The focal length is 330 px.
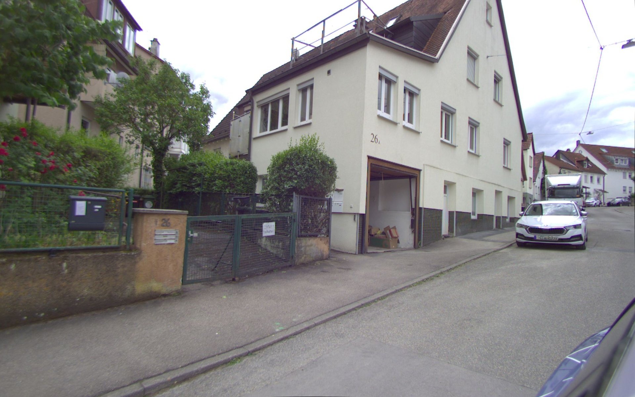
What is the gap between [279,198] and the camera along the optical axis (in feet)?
26.5

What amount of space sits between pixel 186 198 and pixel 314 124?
5.51 metres

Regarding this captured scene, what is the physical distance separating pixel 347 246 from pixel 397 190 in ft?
12.5

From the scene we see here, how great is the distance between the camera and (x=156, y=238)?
4635 millimetres

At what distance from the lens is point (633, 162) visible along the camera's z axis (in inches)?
2538

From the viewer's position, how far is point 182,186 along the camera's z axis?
1201 centimetres

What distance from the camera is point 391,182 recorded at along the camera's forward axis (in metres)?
12.2

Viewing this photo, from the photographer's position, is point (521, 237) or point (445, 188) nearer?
point (521, 237)

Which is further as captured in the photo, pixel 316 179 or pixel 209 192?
pixel 209 192

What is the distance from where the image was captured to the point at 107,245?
4.29 metres

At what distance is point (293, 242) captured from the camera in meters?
6.92

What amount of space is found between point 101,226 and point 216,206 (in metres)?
5.72

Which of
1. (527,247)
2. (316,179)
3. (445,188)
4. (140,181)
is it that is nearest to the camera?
(316,179)

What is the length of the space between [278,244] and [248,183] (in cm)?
362

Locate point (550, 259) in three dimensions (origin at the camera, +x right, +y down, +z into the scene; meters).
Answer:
(5.81, 1.52, 8.05)

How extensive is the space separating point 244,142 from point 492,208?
37.6ft

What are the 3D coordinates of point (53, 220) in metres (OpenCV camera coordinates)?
(-3.39, 0.32, 4.28)

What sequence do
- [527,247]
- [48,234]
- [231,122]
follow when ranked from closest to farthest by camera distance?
1. [48,234]
2. [527,247]
3. [231,122]

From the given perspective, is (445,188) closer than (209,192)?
No

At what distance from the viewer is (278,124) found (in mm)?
12275

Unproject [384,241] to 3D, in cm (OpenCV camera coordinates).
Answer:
(241, 152, 1114)

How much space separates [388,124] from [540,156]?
53934mm

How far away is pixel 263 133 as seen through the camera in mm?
13052
